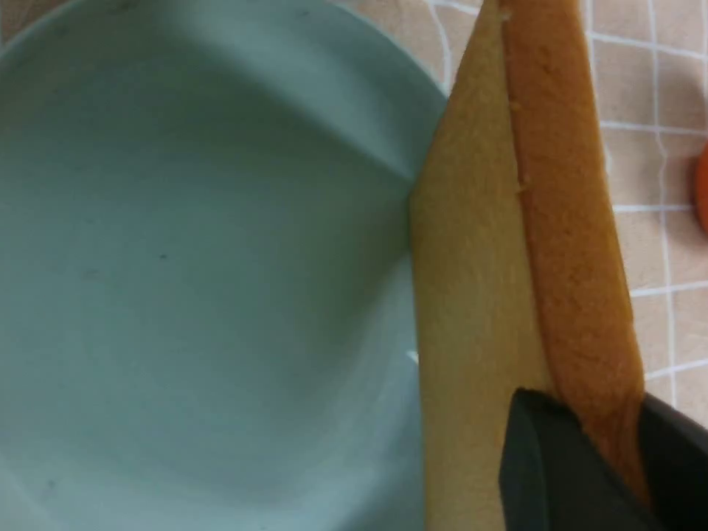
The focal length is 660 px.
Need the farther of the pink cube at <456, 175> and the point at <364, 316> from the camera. not in view
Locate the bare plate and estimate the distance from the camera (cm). <139, 258>, 17.2 cm
